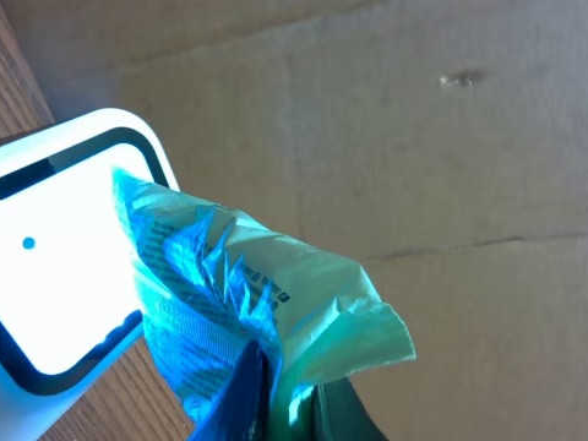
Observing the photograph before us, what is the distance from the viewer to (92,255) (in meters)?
0.14

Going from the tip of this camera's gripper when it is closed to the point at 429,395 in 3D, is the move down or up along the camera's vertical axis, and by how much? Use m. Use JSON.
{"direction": "down", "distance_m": 0.097}

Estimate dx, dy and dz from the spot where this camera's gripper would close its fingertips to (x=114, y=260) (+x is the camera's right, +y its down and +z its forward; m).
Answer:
(-0.067, -0.019, 0.055)

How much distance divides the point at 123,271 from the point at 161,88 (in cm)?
12.3

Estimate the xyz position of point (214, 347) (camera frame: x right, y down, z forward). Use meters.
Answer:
(-0.020, 0.033, 0.102)

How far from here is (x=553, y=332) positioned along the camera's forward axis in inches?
10.24

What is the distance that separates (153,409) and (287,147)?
0.20 meters

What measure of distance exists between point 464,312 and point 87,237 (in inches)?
9.08

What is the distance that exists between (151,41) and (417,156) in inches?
6.38

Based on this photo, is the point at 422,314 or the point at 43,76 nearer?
the point at 43,76

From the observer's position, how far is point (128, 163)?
15.4 centimetres

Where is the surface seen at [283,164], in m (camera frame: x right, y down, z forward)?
(-0.006, -0.033, 0.239)

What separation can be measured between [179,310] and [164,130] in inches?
6.27

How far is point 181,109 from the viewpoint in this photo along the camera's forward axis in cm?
23.3

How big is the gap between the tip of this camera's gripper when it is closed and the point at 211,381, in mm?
25

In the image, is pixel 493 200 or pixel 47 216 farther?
pixel 493 200

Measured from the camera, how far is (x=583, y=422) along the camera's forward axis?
288 mm

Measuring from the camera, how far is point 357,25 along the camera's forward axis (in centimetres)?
20.1

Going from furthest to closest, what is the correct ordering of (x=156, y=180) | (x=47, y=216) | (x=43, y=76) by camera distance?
(x=43, y=76)
(x=156, y=180)
(x=47, y=216)

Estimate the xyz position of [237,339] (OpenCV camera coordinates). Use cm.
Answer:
(-1.4, 2.9, 9.5)

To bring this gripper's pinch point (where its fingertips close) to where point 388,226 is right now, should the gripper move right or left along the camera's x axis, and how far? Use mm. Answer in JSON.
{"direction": "right", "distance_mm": 60}

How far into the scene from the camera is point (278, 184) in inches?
9.62

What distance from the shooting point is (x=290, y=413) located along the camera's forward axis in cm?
7.1

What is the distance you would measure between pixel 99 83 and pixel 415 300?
240 millimetres

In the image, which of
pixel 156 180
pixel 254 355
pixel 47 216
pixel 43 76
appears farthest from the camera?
pixel 43 76

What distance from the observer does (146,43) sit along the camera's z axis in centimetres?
22.0

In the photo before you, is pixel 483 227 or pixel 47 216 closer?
pixel 47 216
